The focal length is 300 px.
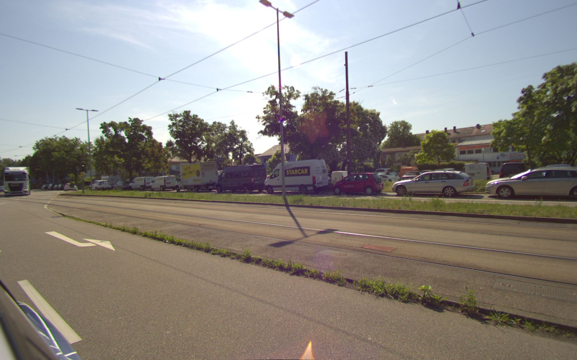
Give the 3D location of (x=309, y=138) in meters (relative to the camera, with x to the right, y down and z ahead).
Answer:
(2.14, -3.32, 25.37)

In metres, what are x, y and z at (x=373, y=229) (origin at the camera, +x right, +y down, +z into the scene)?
(2.34, 1.28, 7.87)

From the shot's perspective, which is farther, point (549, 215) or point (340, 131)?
point (340, 131)

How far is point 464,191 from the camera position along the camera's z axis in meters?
16.5

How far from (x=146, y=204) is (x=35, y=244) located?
514 inches

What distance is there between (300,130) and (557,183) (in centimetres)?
1665

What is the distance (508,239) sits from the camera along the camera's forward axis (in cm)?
617

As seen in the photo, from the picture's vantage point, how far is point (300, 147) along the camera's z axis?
2583 cm

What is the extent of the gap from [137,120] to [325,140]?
39874 millimetres

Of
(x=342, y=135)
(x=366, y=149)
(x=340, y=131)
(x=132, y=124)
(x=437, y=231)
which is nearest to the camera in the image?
(x=437, y=231)

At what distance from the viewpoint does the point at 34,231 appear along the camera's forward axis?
9.95 metres

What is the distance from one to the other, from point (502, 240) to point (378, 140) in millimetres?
46798

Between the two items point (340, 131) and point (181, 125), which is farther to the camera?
point (181, 125)

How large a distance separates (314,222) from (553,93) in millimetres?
15407

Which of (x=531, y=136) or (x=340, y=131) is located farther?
(x=531, y=136)

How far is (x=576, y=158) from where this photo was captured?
47007 millimetres

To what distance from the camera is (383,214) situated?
10.4 m

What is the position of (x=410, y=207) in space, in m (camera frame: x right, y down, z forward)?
(4.45, 0.97, 10.54)

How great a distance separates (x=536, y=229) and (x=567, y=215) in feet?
4.87

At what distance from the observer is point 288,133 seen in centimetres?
2774

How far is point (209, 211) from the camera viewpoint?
13.7 m

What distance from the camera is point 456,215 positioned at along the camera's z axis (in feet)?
30.7

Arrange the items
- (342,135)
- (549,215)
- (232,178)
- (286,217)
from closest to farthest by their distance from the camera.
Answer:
(549,215), (286,217), (342,135), (232,178)
